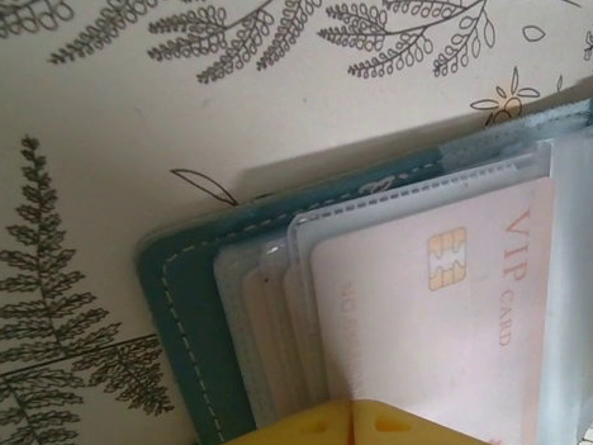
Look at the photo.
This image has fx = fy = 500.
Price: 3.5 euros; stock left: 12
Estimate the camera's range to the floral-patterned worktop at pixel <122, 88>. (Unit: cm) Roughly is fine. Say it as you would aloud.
seven centimetres

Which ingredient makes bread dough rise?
Yeast

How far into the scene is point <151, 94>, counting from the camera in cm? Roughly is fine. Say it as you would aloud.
seven centimetres

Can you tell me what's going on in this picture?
An open teal card holder with clear plastic sleeves and a card inside lies on a white surface printed with leafy plant drawings, with yellow gripper fingers at the bottom edge.

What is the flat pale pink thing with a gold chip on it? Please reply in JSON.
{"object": "VIP card"}

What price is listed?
The listed price is 3.5 euros.

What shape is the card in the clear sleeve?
Rectangular with rounded corners

